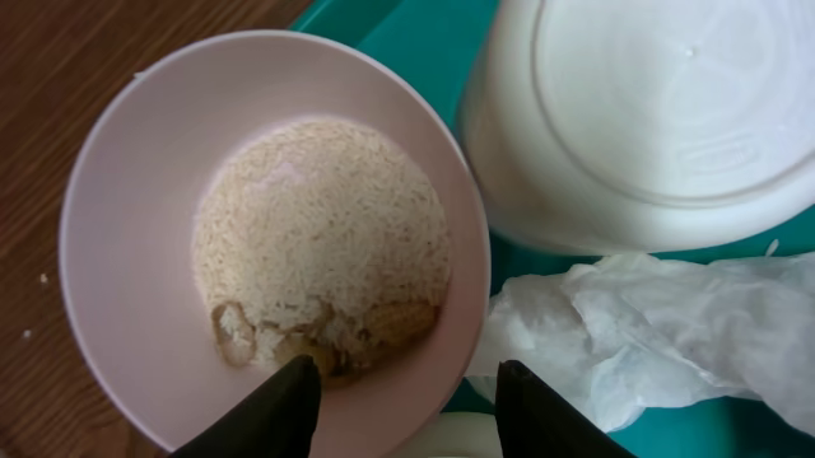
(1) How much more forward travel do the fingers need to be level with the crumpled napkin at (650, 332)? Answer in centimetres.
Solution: 2.8 centimetres
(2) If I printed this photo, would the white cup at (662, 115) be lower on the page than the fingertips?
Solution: No
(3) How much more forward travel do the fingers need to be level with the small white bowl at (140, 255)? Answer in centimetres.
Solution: 4.1 centimetres
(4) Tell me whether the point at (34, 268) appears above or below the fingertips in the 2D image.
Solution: Above
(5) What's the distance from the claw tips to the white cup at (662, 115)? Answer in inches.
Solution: 2.9 inches
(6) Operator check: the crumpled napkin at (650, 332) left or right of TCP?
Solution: Right
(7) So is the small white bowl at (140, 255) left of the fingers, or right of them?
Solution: Left
